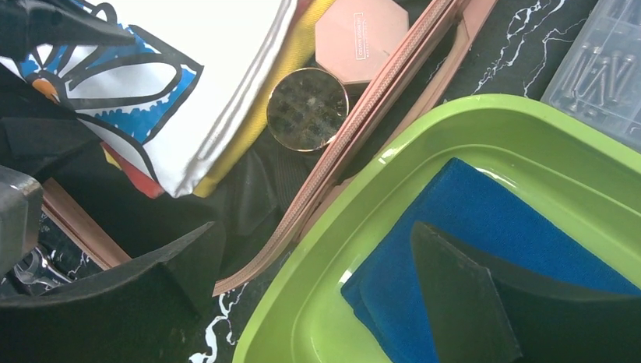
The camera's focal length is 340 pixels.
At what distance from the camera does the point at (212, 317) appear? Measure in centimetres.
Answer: 32.7 centimetres
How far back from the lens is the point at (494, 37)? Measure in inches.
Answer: 10.5 inches
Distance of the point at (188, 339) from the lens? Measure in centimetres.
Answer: 10.9 centimetres
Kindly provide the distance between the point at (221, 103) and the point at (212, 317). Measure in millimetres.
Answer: 212 millimetres
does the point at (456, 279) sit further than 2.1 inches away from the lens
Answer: yes
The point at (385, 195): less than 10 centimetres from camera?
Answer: no
